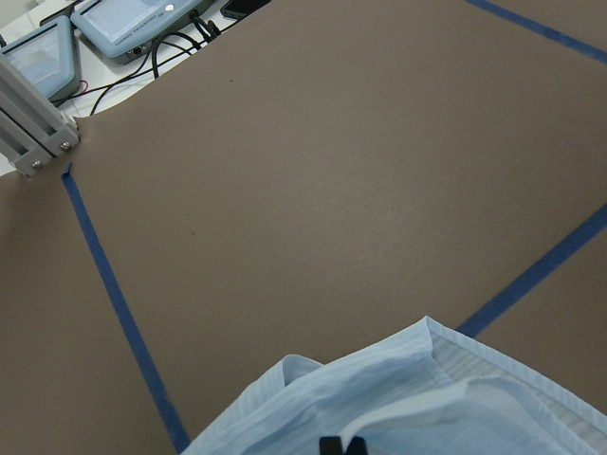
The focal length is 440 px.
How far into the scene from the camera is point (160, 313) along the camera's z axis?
31.2 cm

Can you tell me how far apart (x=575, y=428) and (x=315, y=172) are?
0.228 m

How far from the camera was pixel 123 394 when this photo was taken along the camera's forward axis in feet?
0.940

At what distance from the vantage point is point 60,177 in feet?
1.394

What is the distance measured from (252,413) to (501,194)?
20.5 centimetres

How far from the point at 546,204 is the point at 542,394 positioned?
11.9 cm

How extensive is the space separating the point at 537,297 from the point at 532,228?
0.045 meters

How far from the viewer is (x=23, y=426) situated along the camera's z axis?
29.5 centimetres

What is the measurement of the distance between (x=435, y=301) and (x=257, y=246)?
0.427ft

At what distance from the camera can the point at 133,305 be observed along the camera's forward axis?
322mm

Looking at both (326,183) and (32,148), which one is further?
(32,148)

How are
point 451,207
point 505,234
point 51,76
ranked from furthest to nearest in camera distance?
point 51,76 → point 451,207 → point 505,234

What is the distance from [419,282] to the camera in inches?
10.69

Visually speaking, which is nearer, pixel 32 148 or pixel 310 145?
pixel 310 145

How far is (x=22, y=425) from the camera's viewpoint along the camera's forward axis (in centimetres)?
29.6

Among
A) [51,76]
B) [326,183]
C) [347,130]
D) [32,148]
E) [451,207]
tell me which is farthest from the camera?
[51,76]

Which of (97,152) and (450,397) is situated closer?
(450,397)

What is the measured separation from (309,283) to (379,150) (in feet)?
0.393

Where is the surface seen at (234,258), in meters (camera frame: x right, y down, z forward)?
(-0.051, 0.024, 0.320)

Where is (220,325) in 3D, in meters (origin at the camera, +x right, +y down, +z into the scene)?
(-0.056, 0.067, 0.294)

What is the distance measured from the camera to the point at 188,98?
43.9 cm

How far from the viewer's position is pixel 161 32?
0.694 meters

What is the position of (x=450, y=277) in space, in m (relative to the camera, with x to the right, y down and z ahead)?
(0.089, 0.031, 0.268)
